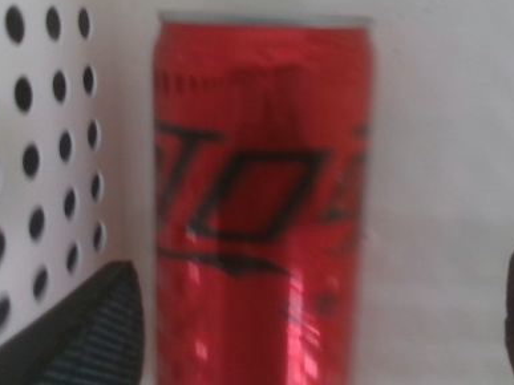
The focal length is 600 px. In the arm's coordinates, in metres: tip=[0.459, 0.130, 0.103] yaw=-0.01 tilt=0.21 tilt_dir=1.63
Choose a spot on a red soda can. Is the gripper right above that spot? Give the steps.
Red soda can: at (263, 194)
Spot straight below the gripper: (328, 240)
Offset right in the picture: about -0.016 m
Offset up in the picture: about 0.014 m
Picture right, in the arm's axes = (cos(yaw), sin(yaw)) = (cos(-0.01), sin(-0.01)) = (1.000, -0.010)
Picture up, in the arm's axes = (-sin(yaw), cos(yaw)) = (0.010, 1.000)
Move = offset right * picture right + offset up * picture up = -0.016 * (1.000, -0.010) + 0.014 * (0.010, 1.000) = (-0.016, 0.014) m
Target = tip + move = (0.459, 0.130) + (-0.016, 0.014) = (0.443, 0.144) m
Length of the move = sqrt((-0.016)^2 + 0.014^2) = 0.021 m
Lined up (within 0.02 m)? 0.021 >= 0.02, so no
